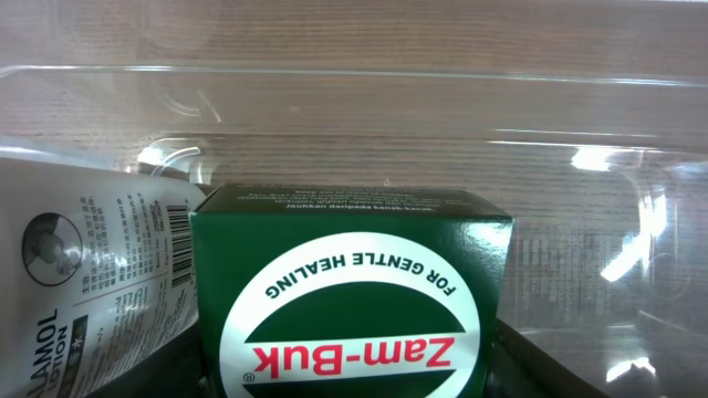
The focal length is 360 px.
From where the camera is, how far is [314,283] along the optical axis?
0.071 m

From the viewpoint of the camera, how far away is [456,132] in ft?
0.518

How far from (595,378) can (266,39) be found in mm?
209

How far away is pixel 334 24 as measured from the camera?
6.18 inches

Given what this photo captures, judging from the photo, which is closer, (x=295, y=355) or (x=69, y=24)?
(x=295, y=355)

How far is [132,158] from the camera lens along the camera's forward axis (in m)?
0.153

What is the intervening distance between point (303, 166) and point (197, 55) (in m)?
0.067

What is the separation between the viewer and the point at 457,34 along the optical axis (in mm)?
159

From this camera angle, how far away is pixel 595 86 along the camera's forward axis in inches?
6.31

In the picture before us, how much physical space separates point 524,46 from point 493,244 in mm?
125

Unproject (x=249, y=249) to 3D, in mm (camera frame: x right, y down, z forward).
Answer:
(-20, 9, 68)

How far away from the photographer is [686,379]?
0.159 metres

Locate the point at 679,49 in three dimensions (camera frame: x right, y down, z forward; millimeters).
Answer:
(147, -69, 162)

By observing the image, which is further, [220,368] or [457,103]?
[457,103]

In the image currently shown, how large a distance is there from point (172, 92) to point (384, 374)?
143 millimetres

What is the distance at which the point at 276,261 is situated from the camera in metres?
0.069

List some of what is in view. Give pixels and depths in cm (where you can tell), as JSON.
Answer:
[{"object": "white lotion bottle", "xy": [77, 275]}, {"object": "container", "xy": [575, 155], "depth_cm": 16.0}, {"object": "green Zam-Buk box", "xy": [354, 275], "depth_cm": 7.1}]

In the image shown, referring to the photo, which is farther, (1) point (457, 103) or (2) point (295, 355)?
(1) point (457, 103)
